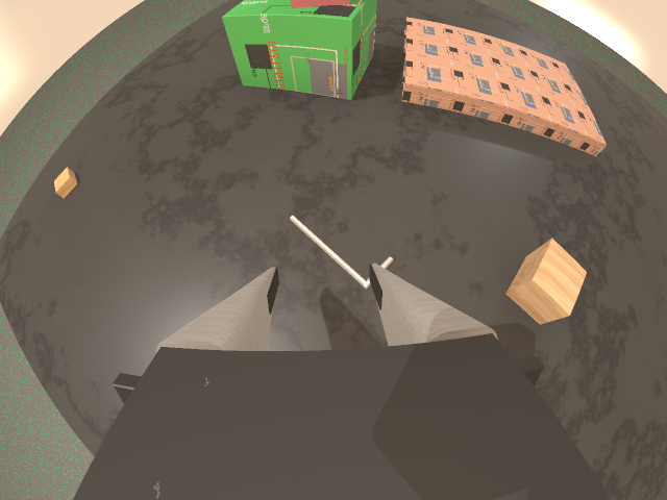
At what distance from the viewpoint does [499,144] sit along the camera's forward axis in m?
0.230

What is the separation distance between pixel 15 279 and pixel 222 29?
42.4 cm

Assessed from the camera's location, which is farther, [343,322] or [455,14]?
[455,14]

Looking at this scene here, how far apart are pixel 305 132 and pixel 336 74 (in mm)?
59

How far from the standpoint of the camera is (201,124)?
0.249m

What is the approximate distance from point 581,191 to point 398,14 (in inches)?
13.25

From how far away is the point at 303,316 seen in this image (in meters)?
0.182

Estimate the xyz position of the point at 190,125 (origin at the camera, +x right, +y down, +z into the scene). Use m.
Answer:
(-0.139, -0.121, 0.250)

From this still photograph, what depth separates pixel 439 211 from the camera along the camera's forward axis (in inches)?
8.10

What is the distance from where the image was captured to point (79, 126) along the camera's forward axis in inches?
10.79

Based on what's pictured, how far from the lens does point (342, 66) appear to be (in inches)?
8.52

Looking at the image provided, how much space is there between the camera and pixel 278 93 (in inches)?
10.20

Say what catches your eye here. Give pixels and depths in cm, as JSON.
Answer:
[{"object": "box", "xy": [302, 45], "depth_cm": 20.6}, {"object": "book", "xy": [496, 83], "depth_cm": 23.4}, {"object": "hex key", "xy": [336, 255], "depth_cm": 19.2}, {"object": "block", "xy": [547, 283], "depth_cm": 14.6}]

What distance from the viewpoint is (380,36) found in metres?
0.299

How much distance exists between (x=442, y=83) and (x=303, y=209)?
0.569 ft

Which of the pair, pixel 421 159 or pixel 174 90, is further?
pixel 174 90

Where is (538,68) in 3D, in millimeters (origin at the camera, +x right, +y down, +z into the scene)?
(246, -219, 252)
